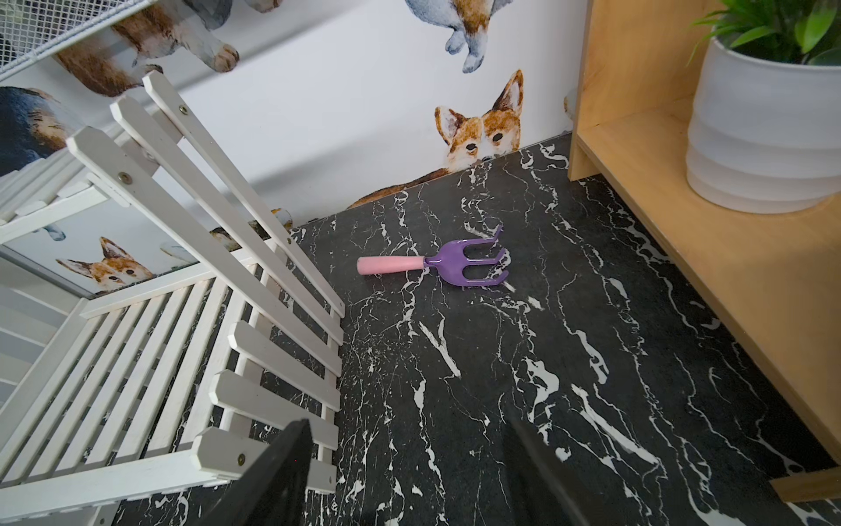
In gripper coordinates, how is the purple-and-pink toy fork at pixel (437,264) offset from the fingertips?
Right: 1.5 in, then down: 3.5 in, then forward: 11.8 in.

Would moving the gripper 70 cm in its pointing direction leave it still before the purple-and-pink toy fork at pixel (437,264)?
No.

